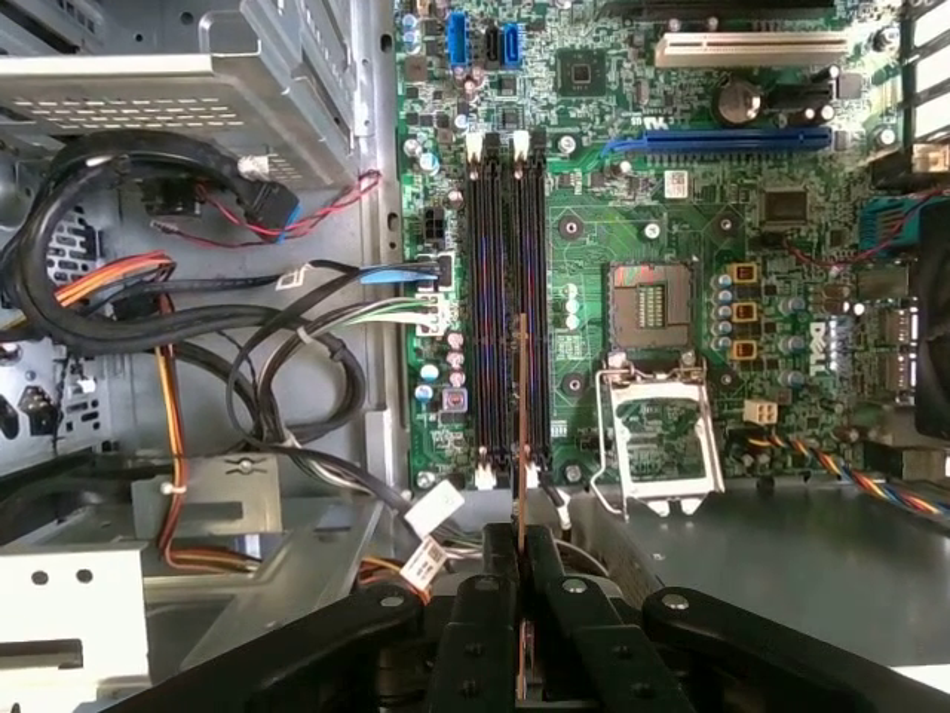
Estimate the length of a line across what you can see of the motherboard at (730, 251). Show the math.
Actual size ≈ 21.3 cm
Opposite edges: (437, 258), (897, 248)
Size in the image = √((897 − 437)² + (258 − 248)²) = 460 px
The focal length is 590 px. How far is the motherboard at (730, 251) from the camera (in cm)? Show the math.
Distance = focal length × actual size ÷ size in the image = 590 × 21.3 ÷ 460 = 27.3 cm
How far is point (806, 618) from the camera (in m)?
0.175
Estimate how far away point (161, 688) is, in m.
0.080
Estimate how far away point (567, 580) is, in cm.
12.0
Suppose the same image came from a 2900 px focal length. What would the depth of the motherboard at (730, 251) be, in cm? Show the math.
Distance = focal length × actual size ÷ size in the image = 2900 × 21.3 ÷ 460 = 134.3 cm
